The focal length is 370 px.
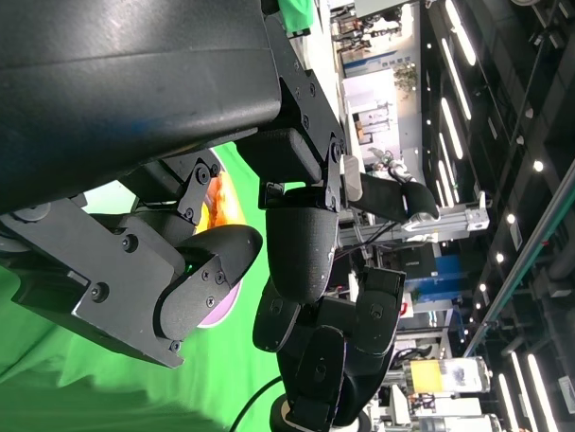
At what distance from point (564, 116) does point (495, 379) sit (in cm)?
409.9

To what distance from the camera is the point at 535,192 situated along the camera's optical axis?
471.3 cm

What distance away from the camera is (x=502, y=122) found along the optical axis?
17.063 ft

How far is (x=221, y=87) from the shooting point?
8.5 centimetres

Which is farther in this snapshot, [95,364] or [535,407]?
[535,407]

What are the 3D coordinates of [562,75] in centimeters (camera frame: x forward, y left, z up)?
(375.6, -280.5, 143.4)

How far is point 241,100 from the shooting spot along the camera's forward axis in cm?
9.1

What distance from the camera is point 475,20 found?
16.656 feet

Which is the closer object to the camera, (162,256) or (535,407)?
(162,256)

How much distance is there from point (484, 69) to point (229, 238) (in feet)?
19.945

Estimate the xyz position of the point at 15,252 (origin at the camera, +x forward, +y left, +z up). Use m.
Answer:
(0.077, 0.057, -0.008)

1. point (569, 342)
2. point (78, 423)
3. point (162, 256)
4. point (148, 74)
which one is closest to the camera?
point (148, 74)

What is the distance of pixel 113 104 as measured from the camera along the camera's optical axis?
0.066 m

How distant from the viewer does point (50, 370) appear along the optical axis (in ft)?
0.725

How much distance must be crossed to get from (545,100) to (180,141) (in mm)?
5141

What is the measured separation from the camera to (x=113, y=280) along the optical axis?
0.091 m

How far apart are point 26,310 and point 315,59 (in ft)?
3.655

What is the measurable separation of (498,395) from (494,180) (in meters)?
3.392

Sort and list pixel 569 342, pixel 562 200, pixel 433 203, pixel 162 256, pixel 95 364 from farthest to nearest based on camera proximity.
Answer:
pixel 569 342 → pixel 562 200 → pixel 433 203 → pixel 95 364 → pixel 162 256

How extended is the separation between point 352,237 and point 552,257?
11.503 ft

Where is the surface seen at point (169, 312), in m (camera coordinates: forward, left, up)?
(0.107, 0.034, -0.028)

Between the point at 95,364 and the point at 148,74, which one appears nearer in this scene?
the point at 148,74

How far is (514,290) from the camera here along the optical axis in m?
5.393
